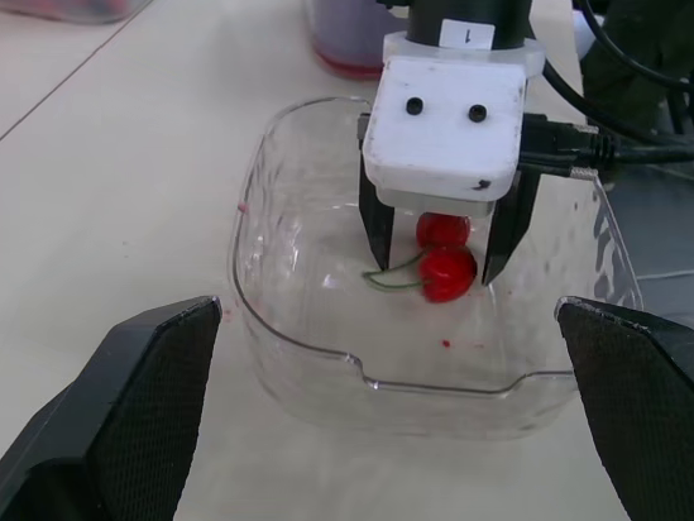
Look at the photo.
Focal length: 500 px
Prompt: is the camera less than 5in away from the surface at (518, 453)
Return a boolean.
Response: false

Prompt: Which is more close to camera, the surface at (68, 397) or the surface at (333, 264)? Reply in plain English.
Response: Of the surface at (68, 397) and the surface at (333, 264), the camera is closer to the surface at (68, 397).

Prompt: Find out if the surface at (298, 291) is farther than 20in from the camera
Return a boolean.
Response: false

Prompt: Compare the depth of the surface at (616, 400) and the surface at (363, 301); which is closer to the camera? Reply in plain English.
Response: In the depth comparison of the surface at (616, 400) and the surface at (363, 301), the closer one is the surface at (616, 400).

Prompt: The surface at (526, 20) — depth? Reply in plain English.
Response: The camera's distance to the surface at (526, 20) comes out to 6.9in.

